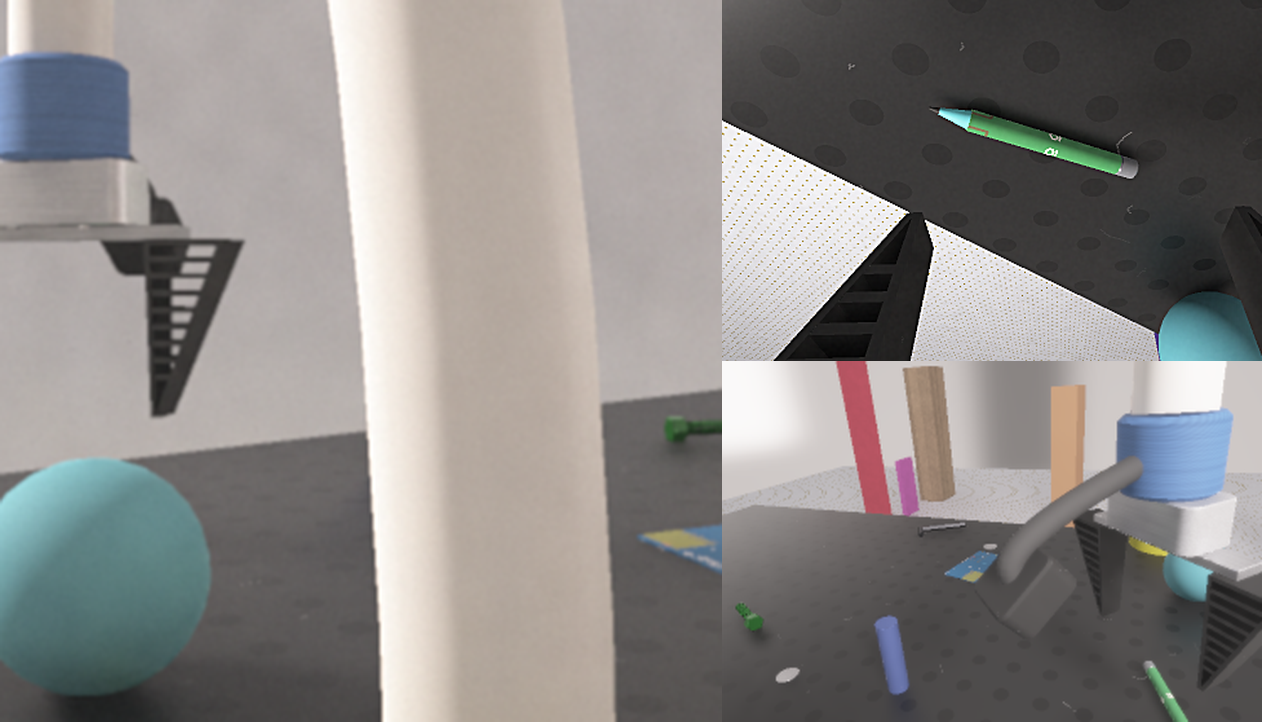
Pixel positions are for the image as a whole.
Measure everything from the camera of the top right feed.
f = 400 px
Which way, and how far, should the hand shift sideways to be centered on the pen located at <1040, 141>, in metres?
left by 0.011 metres

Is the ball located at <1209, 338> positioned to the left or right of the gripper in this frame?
right

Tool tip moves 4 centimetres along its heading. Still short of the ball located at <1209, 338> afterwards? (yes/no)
no

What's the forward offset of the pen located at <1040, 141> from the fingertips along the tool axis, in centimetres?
5.0 centimetres

